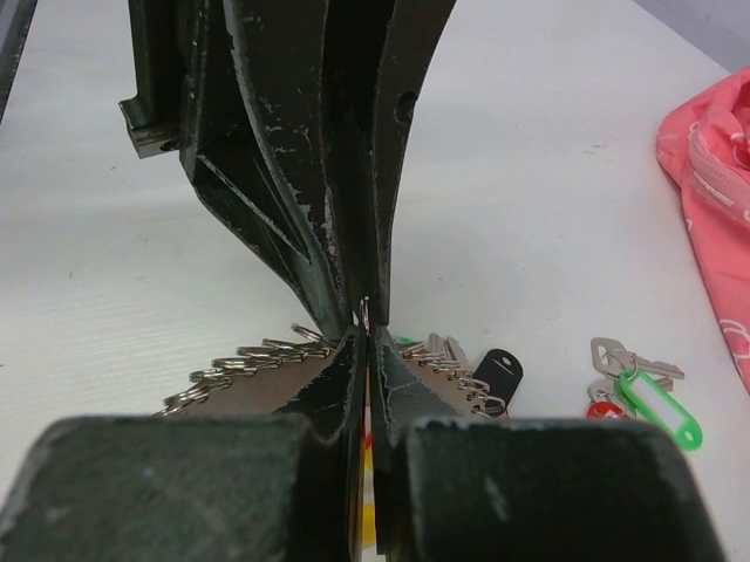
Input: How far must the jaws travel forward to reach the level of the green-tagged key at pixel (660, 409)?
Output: 1.7 centimetres
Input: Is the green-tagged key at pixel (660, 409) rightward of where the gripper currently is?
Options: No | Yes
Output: Yes
